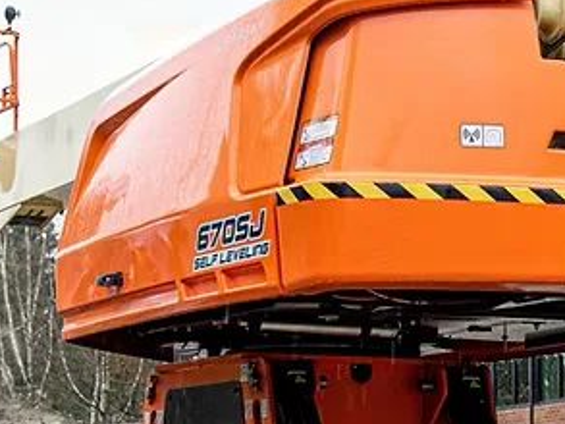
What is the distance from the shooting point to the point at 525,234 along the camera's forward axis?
6.41 m

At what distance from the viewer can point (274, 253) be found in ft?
22.1

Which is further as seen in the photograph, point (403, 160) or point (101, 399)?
point (101, 399)

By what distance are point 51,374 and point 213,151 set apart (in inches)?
1541

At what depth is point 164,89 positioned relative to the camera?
27.3 ft

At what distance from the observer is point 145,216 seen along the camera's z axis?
8.06 metres

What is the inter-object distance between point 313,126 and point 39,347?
40080 millimetres

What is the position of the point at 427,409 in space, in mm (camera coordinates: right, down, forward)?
(696, 950, 8524)

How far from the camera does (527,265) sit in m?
6.40

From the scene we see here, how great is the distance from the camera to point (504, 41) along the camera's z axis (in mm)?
6717

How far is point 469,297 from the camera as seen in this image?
7.03 m

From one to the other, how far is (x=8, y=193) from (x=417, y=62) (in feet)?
15.7

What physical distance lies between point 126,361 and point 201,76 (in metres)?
35.9

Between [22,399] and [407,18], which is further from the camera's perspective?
[22,399]

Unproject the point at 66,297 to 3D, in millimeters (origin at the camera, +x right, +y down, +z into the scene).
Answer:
(-1079, 430, 8941)

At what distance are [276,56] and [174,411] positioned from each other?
2.52 meters

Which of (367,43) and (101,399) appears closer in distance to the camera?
(367,43)

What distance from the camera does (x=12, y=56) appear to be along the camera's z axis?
45.5 feet

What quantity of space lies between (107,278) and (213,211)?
1.28 metres

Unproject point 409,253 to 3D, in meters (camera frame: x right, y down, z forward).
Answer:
(0.46, 0.15, 6.37)

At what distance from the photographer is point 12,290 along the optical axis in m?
46.6
